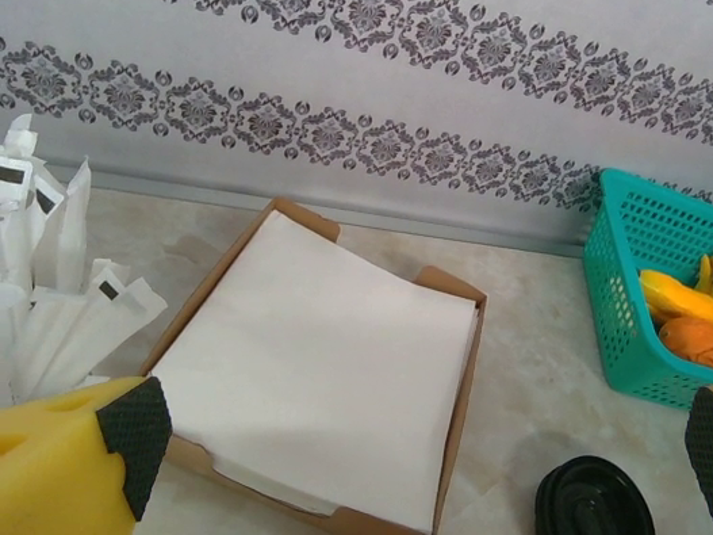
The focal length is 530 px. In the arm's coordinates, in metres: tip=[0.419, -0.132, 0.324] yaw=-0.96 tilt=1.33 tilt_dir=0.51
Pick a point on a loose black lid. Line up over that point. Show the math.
Loose black lid: at (591, 500)
Where the gripper would land: below the picture
Error right in the picture ≈ 0.252 m
Error up in the picture ≈ 0.115 m
Picture right, in the arm's axes = (cos(yaw), sin(yaw)) = (cos(-0.96), sin(-0.96)) = (0.574, -0.819)
Picture up, in the arm's axes = (-sin(yaw), cos(yaw)) = (0.819, 0.574)
Move = error right × picture right + error up × picture up = 0.252 × (0.574, -0.819) + 0.115 × (0.819, 0.574) = (0.239, -0.140) m
Target = tip + move = (0.419, -0.132) + (0.239, -0.140) = (0.658, -0.272) m
Length of the move = √(0.239² + (-0.140)²) = 0.277 m
Lined up before the move (within 0.02 m)? 0.277 ≥ 0.02, so no
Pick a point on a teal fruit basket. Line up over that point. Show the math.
Teal fruit basket: at (635, 279)
Where the gripper would land: below the picture
Error right in the picture ≈ 0.281 m
Error up in the picture ≈ 0.282 m
Picture right, in the arm's axes = (cos(yaw), sin(yaw)) = (cos(-0.96), sin(-0.96)) = (0.574, -0.819)
Picture up, in the arm's axes = (-sin(yaw), cos(yaw)) = (0.819, 0.574)
Move = error right × picture right + error up × picture up = 0.281 × (0.574, -0.819) + 0.282 × (0.819, 0.574) = (0.392, -0.068) m
Target = tip + move = (0.419, -0.132) + (0.392, -0.068) = (0.811, -0.200) m
Length of the move = √(0.392² + (-0.068)²) = 0.398 m
Lined up before the move (within 0.02 m)? 0.398 ≥ 0.02, so no
